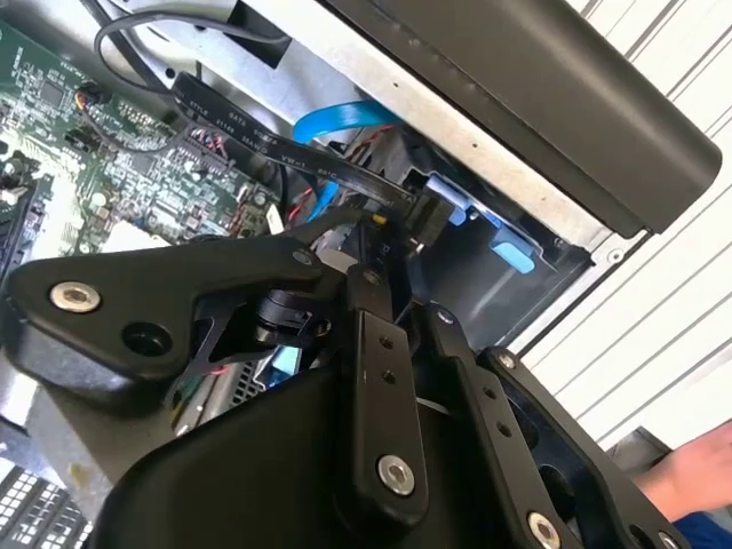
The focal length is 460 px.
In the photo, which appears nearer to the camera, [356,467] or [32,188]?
[356,467]

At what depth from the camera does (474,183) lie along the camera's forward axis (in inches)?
5.88

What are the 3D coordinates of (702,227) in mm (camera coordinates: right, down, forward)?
(241, -32, 318)

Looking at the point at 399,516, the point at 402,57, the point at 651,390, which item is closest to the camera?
the point at 399,516

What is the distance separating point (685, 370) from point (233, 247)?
0.425 m

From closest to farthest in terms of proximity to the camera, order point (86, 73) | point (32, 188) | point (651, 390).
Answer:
point (86, 73) < point (32, 188) < point (651, 390)

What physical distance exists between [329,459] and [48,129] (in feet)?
0.976

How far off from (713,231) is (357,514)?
0.364 metres

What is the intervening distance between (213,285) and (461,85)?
0.273 ft

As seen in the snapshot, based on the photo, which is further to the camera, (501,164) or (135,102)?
(135,102)

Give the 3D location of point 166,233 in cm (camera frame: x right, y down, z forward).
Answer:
(-13.3, -2.6, 30.3)

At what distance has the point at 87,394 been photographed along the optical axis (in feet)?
0.217

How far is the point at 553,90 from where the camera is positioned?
0.122 m

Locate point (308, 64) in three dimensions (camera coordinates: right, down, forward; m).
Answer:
(-0.022, -0.083, 0.181)

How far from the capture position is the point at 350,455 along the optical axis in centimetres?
6.7

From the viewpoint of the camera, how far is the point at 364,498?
6.1 cm

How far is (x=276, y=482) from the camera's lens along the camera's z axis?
64mm

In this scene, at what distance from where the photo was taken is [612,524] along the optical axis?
8.0 cm

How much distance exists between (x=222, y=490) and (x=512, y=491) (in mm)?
44

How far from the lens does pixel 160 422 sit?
0.231ft

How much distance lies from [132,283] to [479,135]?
96 mm

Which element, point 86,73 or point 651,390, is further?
point 651,390

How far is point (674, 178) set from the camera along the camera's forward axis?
13.3cm
